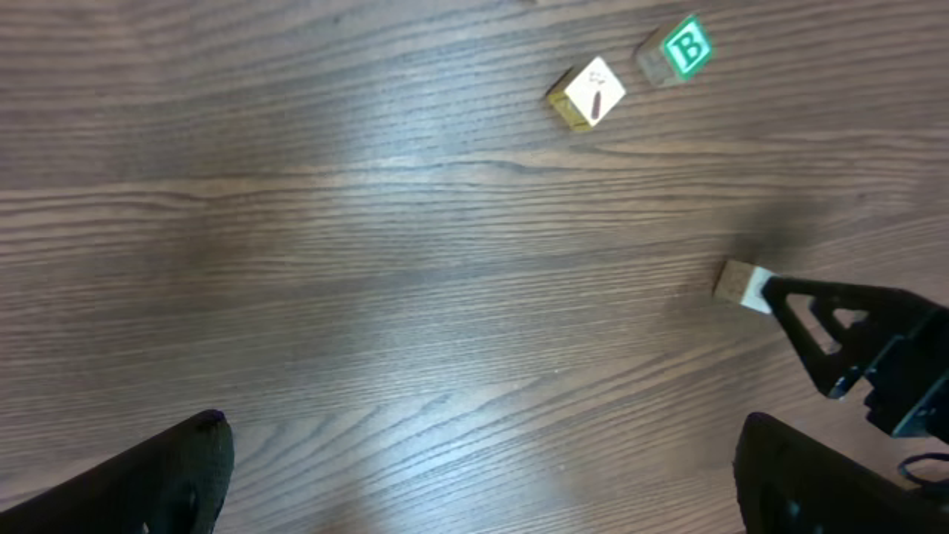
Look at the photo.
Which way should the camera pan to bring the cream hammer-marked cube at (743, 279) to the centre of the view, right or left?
Right.
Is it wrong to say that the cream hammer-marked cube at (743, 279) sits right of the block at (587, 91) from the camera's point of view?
No.
